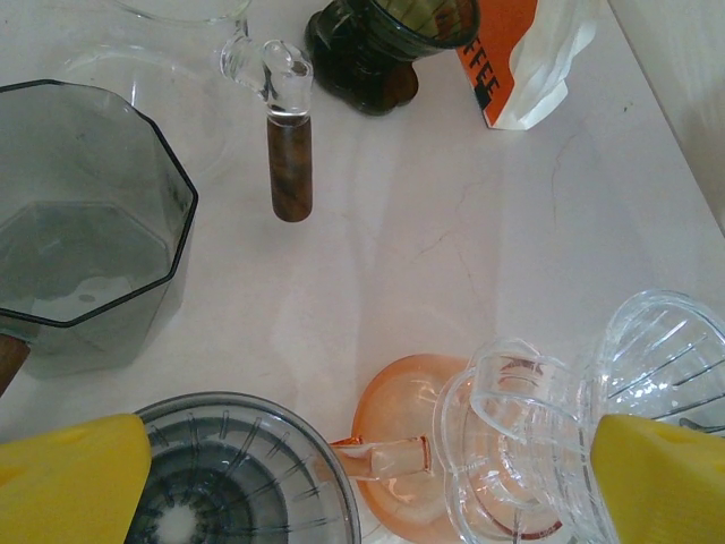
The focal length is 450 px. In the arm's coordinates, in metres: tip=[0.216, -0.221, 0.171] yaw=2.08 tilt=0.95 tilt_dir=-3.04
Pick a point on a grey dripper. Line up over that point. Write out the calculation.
Grey dripper: pixel (244, 470)
Spot straight below the gripper: (254, 448)
Offset right in the picture ≈ 0.001 m
Offset up in the picture ≈ -0.008 m
Picture right, in the arm's axes = (cos(yaw), sin(yaw)) = (cos(2.08), sin(2.08)) = (-0.487, 0.873)
Picture up, in the arm's axes = (-sin(yaw), cos(yaw)) = (-0.873, -0.487)
Move = offset right · picture right + offset up · picture up = 0.001 · (-0.487, 0.873) + (-0.008) · (-0.873, -0.487) = (0.006, 0.005) m
Target = tip + move = (0.216, -0.221) + (0.006, 0.005) = (0.222, -0.216) m
Distance to move = √(0.006² + 0.005²) = 0.008 m
Lined up before moving (within 0.02 m)? 0.008 < 0.02, so yes
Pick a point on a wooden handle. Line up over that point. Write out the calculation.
Wooden handle: pixel (290, 160)
Spot straight below the gripper: (254, 448)
Offset right in the picture ≈ 0.004 m
Offset up in the picture ≈ 0.128 m
Picture right, in the arm's axes = (cos(yaw), sin(yaw)) = (cos(2.08), sin(2.08)) = (-0.487, 0.873)
Picture up, in the arm's axes = (-sin(yaw), cos(yaw)) = (-0.873, -0.487)
Move = offset right · picture right + offset up · picture up = 0.004 · (-0.487, 0.873) + 0.128 · (-0.873, -0.487) = (-0.114, -0.059) m
Target = tip + move = (0.216, -0.221) + (-0.114, -0.059) = (0.102, -0.280) m
Distance to move = √((-0.114)² + (-0.059)²) = 0.128 m
Lined up before moving (within 0.02 m)? 0.128 ≥ 0.02, so no
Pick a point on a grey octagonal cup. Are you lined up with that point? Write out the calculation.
Grey octagonal cup: pixel (79, 227)
Spot straight below the gripper: (254, 448)
Offset right in the picture ≈ -0.082 m
Offset up in the picture ≈ 0.105 m
Picture right, in the arm's axes = (cos(yaw), sin(yaw)) = (cos(2.08), sin(2.08)) = (-0.487, 0.873)
Picture up, in the arm's axes = (-sin(yaw), cos(yaw)) = (-0.873, -0.487)
Move = offset right · picture right + offset up · picture up = -0.082 · (-0.487, 0.873) + 0.105 · (-0.873, -0.487) = (-0.052, -0.123) m
Target = tip + move = (0.216, -0.221) + (-0.052, -0.123) = (0.164, -0.344) m
Distance to move = √((-0.052)² + (-0.123)²) = 0.134 m
Lined up (within 0.02 m)? 0.134 ≥ 0.02, so no
